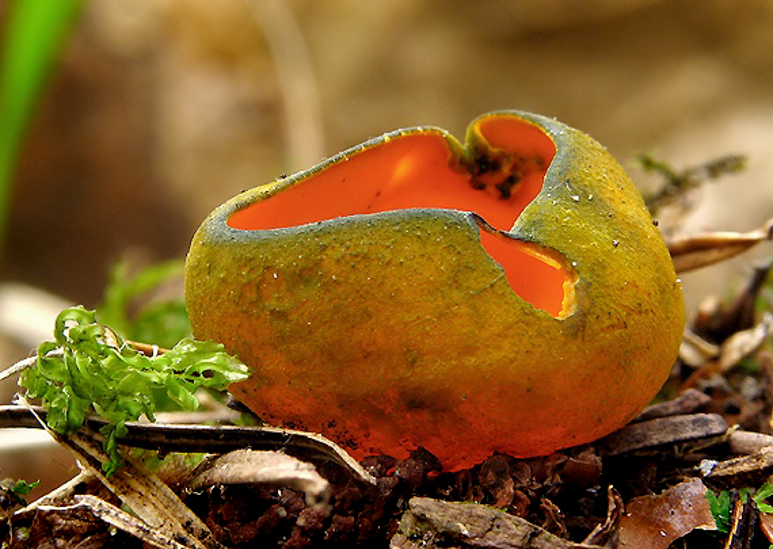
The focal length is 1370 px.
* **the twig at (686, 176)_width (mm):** 2
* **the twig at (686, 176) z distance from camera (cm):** 14
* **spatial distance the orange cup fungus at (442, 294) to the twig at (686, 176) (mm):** 62
